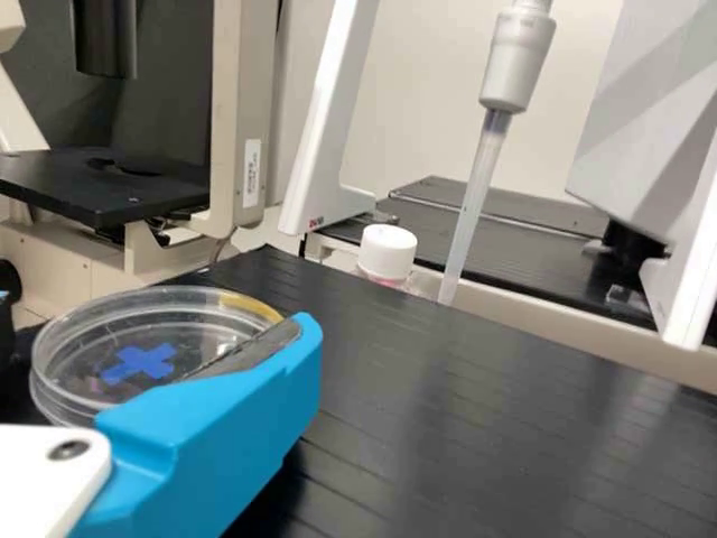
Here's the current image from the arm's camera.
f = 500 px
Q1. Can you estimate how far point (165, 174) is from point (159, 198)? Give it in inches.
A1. approximately 2.9 inches

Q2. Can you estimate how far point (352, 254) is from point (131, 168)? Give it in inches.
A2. approximately 8.0 inches

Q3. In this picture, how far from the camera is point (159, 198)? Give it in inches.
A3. approximately 14.8 inches

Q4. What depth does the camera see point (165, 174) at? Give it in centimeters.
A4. approximately 44.0 centimeters

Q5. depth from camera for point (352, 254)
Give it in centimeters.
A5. approximately 40.3 centimeters

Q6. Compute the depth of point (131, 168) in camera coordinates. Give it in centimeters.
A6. approximately 43.2 centimeters

